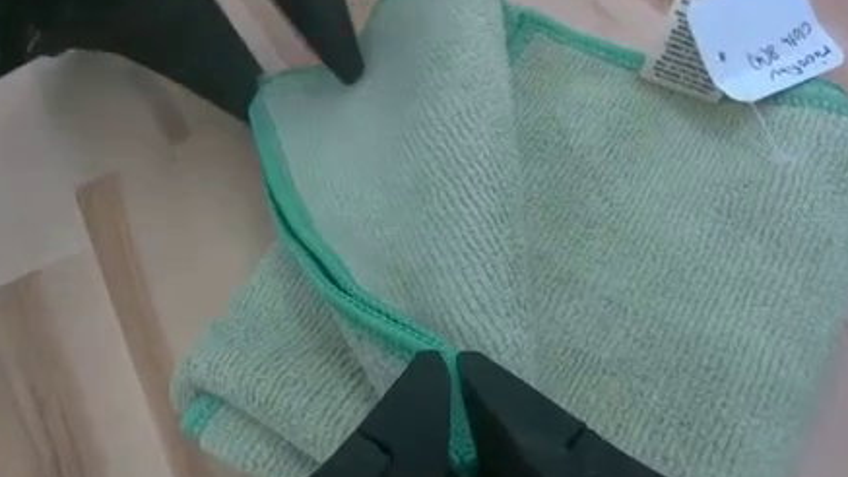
On the wrist cam picture, the green towel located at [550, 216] is away from where the fingers aim, vertically, by 0.3 cm up.
Aiming the tool tip at the small white tag located at [765, 45] without moving forward requires 10.3 cm to the right and 5.2 cm up.
The fingertips would draw level with the green towel after a forward move of 8.7 cm.
The approach-axis offset between the TCP and the small white tag located at [765, 45] is 10.4 cm.
The green towel is positioned to the gripper's right.
